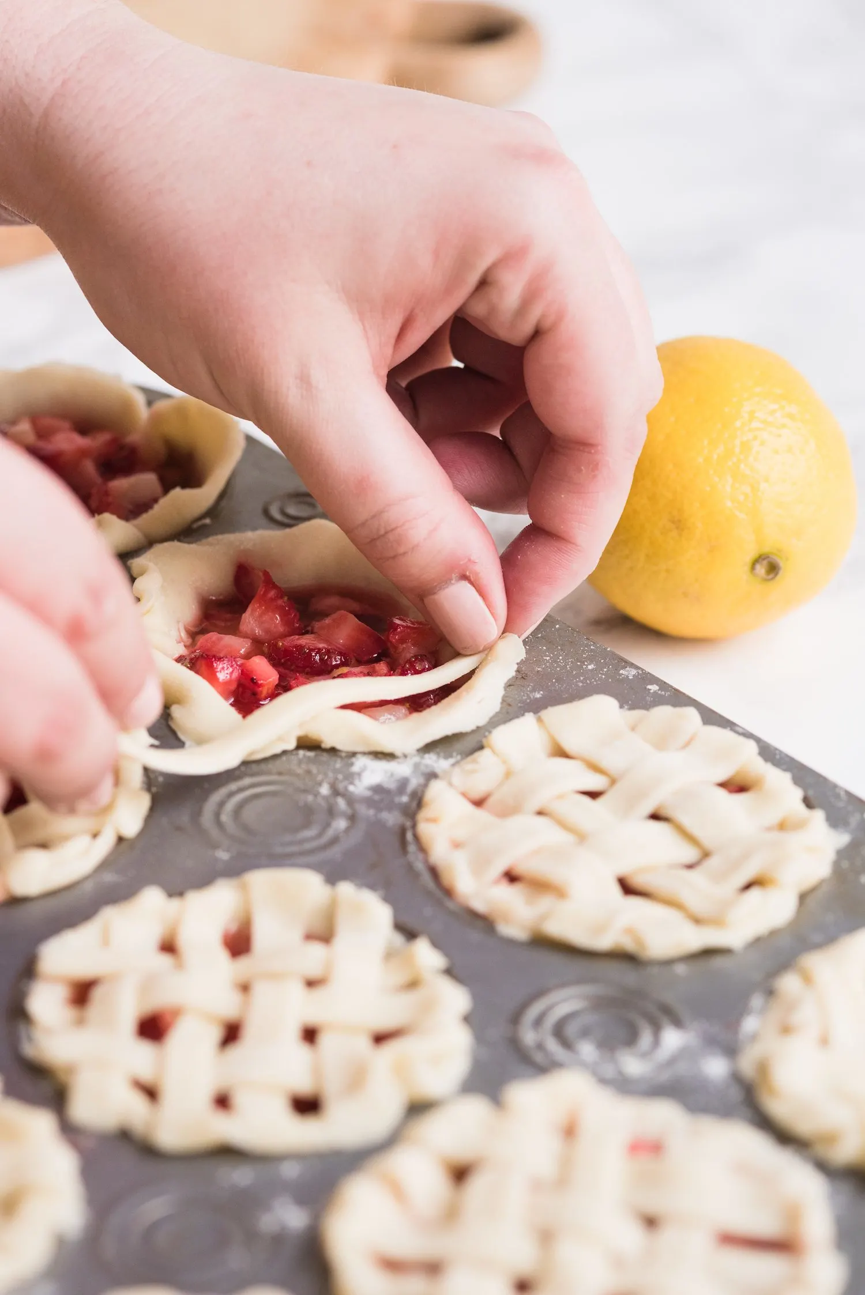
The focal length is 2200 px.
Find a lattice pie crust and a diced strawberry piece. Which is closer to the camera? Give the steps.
Lattice pie crust: at (248, 1015), depth: about 37.7 cm
Diced strawberry piece: at (306, 656), depth: about 45.9 cm
Comparison: 37.7 < 45.9
Answer: lattice pie crust
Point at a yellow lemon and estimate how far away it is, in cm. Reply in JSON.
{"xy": [730, 495], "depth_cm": 49.4}
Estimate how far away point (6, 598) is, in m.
0.355
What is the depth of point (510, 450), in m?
0.500
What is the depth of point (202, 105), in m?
0.431
